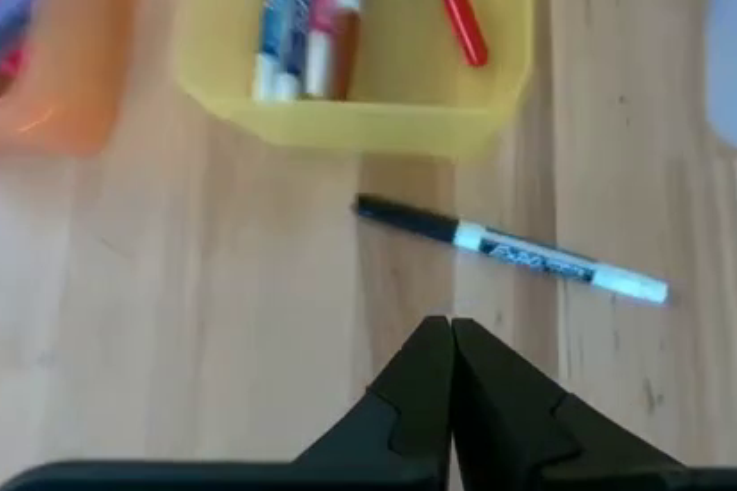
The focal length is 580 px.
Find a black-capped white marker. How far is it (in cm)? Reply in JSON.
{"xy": [427, 224], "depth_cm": 24.8}
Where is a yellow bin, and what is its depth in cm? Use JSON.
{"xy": [411, 70], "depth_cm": 27.0}
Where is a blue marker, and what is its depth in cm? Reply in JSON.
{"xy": [277, 0], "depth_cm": 26.9}
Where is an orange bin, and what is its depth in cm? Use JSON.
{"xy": [54, 111], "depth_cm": 22.9}
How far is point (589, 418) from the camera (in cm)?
6.8
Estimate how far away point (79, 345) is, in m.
0.257
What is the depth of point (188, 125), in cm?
27.3
